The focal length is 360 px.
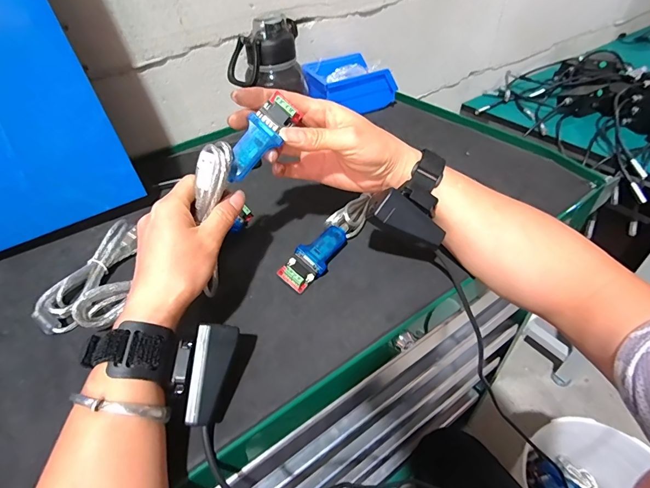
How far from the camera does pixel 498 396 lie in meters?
1.175

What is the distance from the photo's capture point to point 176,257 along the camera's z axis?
0.259 m

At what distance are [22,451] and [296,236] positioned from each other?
0.296 m

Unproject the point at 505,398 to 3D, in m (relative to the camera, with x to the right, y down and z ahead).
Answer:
(0.570, 0.491, 1.163)

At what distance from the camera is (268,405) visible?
0.907 feet

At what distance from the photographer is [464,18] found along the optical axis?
86.0 centimetres

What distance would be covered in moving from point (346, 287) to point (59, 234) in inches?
14.31

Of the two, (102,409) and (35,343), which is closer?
(102,409)

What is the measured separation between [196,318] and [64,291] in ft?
0.481

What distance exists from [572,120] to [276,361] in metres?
0.904

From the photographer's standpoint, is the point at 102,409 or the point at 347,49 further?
the point at 347,49

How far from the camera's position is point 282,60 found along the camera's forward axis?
0.523 meters

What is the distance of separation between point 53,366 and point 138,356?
15.9 cm

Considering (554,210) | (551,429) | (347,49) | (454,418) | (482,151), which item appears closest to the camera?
(554,210)

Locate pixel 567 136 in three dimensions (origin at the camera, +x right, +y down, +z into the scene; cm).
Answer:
(52.9, -23.6, 81.4)

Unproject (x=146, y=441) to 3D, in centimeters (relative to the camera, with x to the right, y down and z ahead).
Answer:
(-10.6, 11.8, 21.1)

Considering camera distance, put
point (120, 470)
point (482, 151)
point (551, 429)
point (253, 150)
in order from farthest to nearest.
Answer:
point (551, 429)
point (482, 151)
point (253, 150)
point (120, 470)

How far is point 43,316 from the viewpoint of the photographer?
0.332 meters

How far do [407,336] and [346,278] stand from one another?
0.260 ft

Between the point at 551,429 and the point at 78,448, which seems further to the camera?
the point at 551,429

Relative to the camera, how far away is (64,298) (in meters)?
0.349

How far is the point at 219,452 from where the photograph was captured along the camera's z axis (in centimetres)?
25.2

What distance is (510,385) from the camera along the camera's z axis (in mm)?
1171
